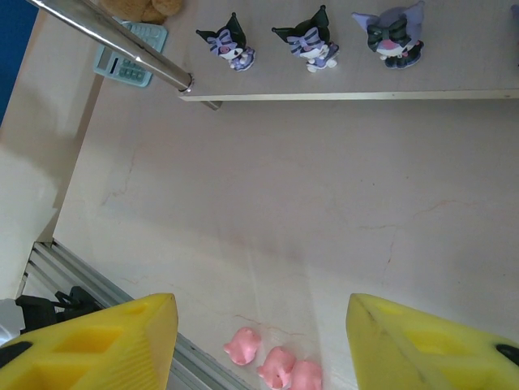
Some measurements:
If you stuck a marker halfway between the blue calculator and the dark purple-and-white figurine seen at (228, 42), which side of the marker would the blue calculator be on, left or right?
left
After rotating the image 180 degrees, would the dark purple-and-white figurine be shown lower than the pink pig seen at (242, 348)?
yes
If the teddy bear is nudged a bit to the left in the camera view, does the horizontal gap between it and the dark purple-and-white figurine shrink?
no
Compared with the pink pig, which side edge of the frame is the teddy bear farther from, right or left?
right
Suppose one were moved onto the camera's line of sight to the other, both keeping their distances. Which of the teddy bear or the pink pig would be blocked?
the teddy bear
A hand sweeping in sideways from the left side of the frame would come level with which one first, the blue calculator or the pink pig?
the blue calculator
